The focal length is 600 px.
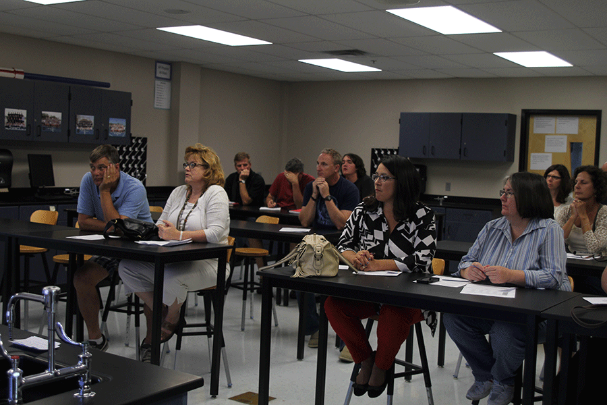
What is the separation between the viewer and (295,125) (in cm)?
1012

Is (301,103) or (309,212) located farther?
(301,103)

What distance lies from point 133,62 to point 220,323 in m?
5.17

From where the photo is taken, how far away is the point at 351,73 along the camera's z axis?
8.58m

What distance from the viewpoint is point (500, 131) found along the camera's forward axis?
8.01 meters

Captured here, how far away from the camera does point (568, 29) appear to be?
523 centimetres

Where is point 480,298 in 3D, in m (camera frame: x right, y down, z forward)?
(0.71, 0.39, 2.43)

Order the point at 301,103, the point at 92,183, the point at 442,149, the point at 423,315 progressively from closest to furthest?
the point at 423,315
the point at 92,183
the point at 442,149
the point at 301,103

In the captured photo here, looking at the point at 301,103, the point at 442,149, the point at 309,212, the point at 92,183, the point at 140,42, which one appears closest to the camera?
the point at 92,183

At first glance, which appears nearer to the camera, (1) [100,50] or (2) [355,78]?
(1) [100,50]

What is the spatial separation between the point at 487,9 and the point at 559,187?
1.55 m

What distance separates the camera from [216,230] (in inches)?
145

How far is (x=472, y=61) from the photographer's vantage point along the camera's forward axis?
7.06 m

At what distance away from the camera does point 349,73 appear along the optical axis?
8578mm

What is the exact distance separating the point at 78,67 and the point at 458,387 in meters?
5.62

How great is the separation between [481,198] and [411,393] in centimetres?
534

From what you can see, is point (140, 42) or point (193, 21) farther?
point (140, 42)

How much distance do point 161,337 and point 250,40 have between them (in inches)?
152

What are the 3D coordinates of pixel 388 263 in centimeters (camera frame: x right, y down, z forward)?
(43, 31, 310)

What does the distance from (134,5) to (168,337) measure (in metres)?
2.91

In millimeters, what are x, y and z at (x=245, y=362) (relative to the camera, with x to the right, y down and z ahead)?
(-398, 1089, 4121)

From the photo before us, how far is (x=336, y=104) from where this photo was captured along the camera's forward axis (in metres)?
9.62

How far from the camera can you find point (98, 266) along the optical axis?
3975mm
